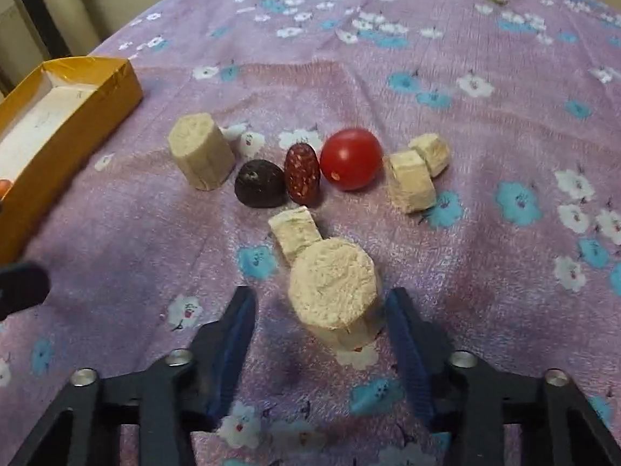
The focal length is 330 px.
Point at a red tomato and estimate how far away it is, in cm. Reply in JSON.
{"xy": [351, 158], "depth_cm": 14.7}
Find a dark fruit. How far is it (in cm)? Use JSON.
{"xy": [261, 188], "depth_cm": 15.9}
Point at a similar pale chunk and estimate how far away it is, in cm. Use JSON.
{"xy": [333, 276], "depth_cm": 11.4}
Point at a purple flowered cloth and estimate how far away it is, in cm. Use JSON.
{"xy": [564, 247], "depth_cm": 13.0}
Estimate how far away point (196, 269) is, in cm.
15.2
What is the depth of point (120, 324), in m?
0.139
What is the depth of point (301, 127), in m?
0.195
